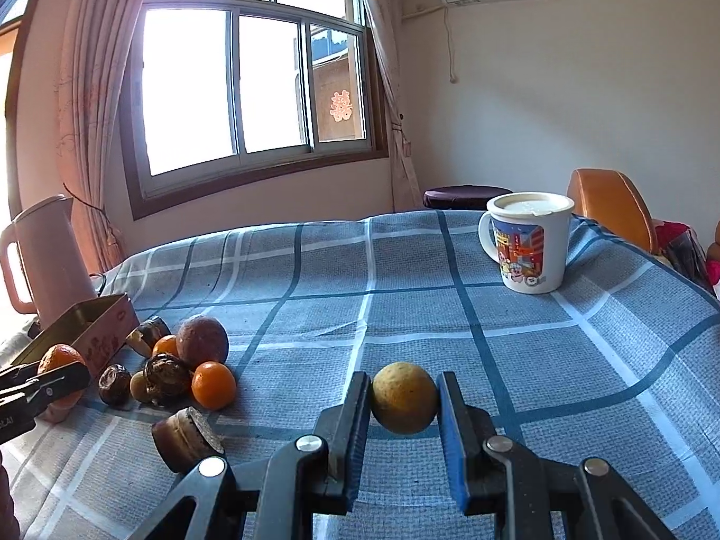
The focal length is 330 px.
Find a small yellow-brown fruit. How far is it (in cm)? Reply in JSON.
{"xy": [405, 397], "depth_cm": 10.5}
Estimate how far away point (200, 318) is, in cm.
23.8
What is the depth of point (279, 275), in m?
0.433
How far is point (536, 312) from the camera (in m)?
0.305
